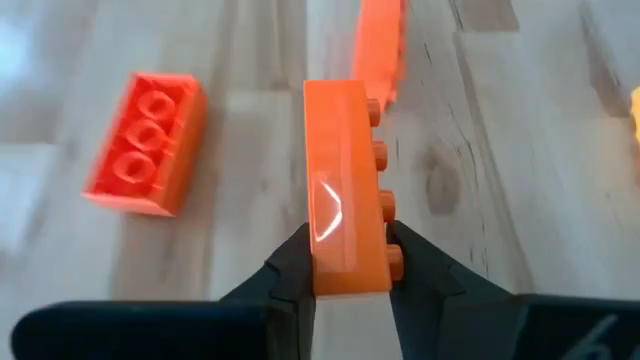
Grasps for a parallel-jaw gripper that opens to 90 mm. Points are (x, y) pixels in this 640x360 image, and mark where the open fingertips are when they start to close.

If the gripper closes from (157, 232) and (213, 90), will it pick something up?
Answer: Yes

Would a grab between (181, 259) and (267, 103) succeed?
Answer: No

